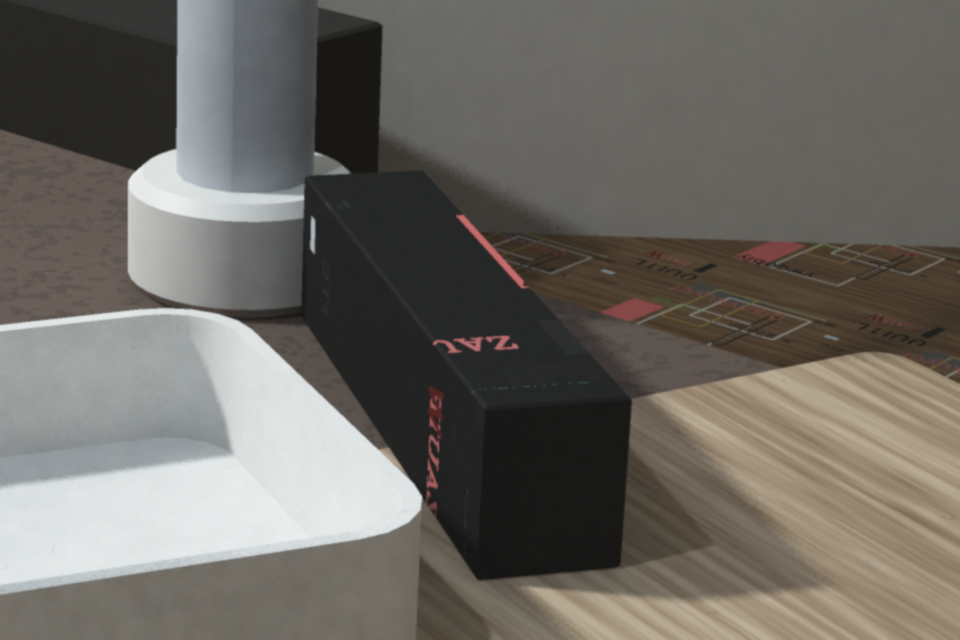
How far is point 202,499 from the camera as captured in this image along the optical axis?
2.176 feet

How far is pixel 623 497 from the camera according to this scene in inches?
25.10

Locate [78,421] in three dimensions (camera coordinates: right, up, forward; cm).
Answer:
(-10.2, -2.6, 68.7)

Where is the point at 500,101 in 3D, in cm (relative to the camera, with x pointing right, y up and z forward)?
(2.5, 26.5, 328.0)

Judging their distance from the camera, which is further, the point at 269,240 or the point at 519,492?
the point at 269,240

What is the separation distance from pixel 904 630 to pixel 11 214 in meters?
0.369

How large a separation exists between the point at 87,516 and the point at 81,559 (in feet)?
0.079

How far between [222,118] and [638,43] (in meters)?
2.506

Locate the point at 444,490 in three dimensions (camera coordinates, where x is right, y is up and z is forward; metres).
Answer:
(-0.009, -0.041, 0.656)

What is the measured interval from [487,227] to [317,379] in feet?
8.494

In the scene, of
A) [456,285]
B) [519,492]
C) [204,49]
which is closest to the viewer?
[519,492]

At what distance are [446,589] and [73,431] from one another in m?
0.117

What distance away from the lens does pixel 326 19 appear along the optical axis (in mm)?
2822

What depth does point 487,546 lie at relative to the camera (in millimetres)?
632

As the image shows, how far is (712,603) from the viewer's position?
2.064ft

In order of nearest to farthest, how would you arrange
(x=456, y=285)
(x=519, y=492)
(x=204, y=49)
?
(x=519, y=492), (x=456, y=285), (x=204, y=49)

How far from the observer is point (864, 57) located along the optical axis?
3277mm

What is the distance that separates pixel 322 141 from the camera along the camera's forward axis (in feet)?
9.167

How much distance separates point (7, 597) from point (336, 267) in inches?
9.06

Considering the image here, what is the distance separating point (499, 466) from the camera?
62.5 cm

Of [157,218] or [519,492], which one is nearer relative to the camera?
[519,492]

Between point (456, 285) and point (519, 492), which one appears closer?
point (519, 492)

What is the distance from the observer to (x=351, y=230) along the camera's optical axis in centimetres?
73.3
